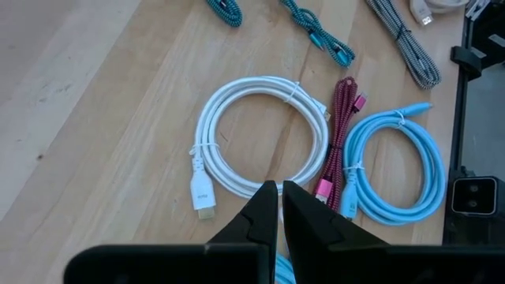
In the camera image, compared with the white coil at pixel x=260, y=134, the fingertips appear lower.
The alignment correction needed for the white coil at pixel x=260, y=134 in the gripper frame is 0.4 cm left and 2.6 cm down.
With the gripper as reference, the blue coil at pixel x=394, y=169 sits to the right.
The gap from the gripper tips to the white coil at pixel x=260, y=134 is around 16.1 cm.
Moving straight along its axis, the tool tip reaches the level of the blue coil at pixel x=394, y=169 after 18.1 cm.
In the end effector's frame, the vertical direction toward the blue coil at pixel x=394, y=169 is down.
